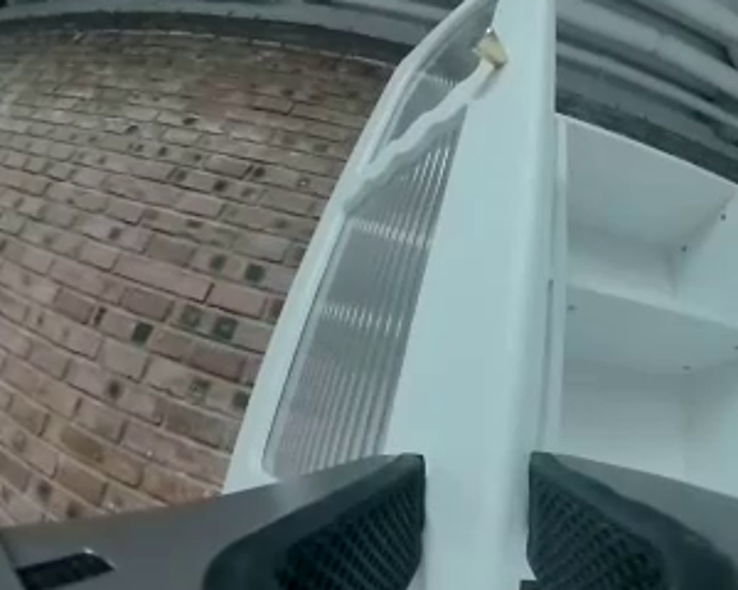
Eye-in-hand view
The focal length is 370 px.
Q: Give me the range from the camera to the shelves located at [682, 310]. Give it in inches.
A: Approx. 15in
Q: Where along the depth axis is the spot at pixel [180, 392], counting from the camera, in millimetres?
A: Approx. 668mm
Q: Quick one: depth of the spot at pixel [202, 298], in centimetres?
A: Approx. 74cm
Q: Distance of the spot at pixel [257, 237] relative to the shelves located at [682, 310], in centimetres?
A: Approx. 78cm
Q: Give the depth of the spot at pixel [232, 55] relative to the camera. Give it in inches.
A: Approx. 43in
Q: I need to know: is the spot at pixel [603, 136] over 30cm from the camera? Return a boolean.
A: True
